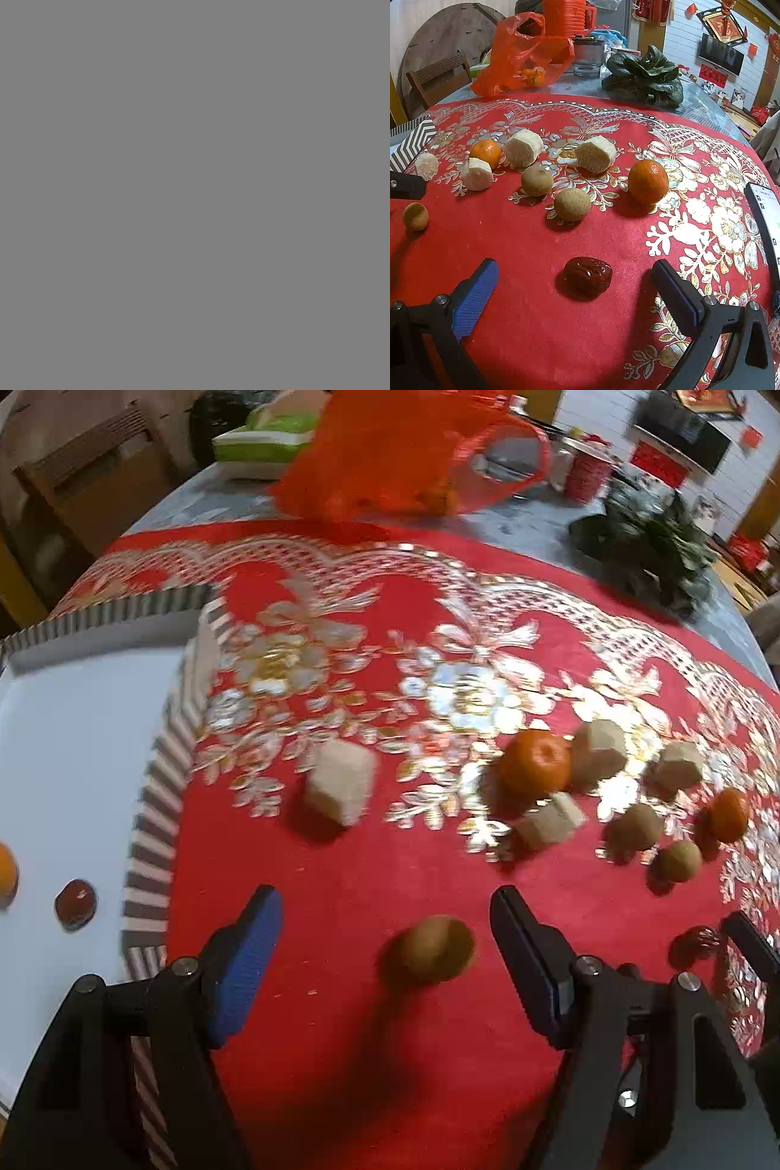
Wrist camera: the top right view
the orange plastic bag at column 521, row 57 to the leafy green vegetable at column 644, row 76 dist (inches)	8.4
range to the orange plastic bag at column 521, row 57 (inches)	9.5
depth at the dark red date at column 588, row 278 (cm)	9.2
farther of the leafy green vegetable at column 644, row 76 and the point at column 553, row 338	leafy green vegetable at column 644, row 76
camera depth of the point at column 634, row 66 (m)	0.254
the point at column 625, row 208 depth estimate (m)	0.144
